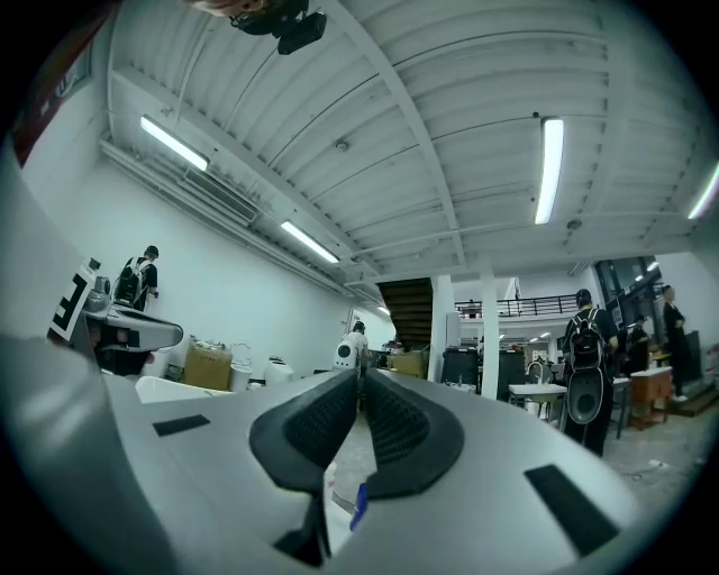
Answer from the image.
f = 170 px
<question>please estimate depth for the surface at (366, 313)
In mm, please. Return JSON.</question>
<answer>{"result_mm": 5899}</answer>
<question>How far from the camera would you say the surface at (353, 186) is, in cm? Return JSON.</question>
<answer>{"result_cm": 195.5}</answer>
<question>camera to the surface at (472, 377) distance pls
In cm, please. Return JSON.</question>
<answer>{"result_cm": 214.9}</answer>
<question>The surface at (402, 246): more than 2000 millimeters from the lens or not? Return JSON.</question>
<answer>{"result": true}</answer>
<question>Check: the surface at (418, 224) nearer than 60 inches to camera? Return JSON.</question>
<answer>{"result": false}</answer>
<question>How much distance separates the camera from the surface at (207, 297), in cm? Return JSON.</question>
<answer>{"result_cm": 230.4}</answer>
